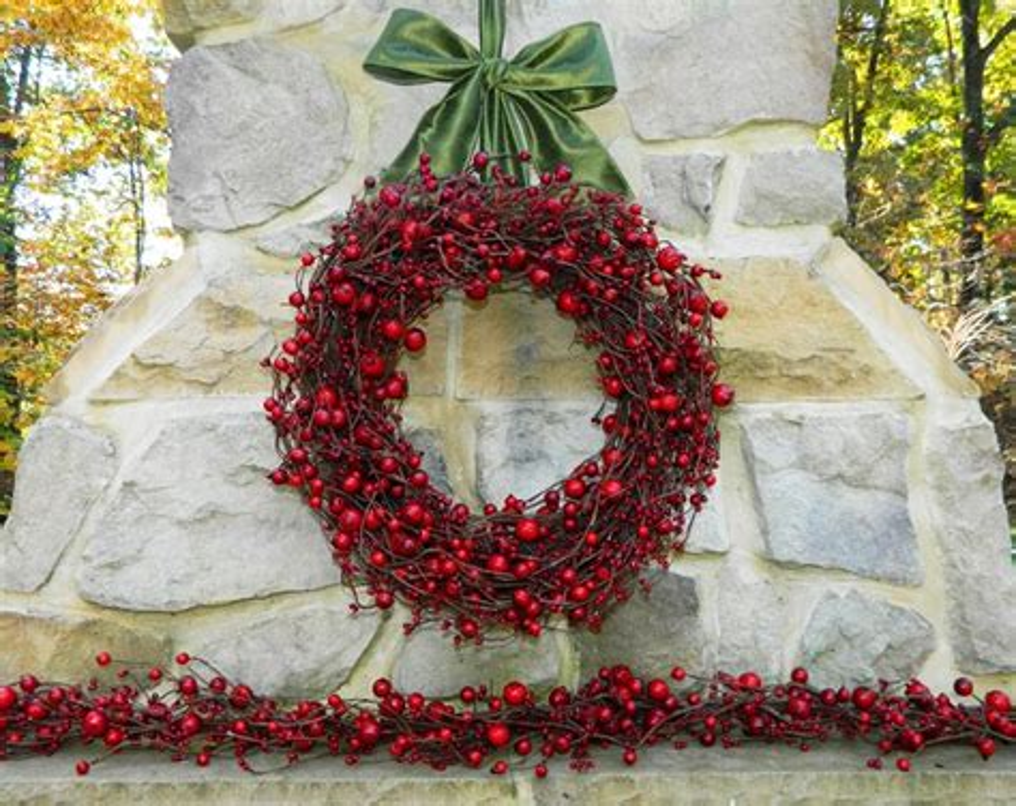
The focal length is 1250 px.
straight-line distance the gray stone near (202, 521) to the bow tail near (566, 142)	0.6 m
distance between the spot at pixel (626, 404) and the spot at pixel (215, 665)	0.5 m
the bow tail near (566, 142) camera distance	1.3 m
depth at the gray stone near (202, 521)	1.3 m
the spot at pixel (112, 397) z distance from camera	1.4 m
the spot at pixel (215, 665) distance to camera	1.3 m
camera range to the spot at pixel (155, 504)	1.3 m
